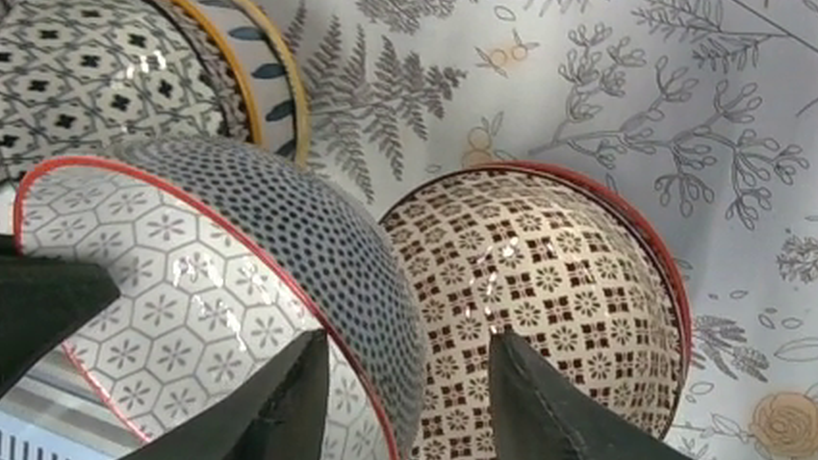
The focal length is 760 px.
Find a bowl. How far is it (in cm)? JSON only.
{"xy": [281, 253], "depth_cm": 14.8}
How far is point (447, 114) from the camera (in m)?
0.320
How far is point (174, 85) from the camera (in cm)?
25.8
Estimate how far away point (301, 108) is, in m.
0.290
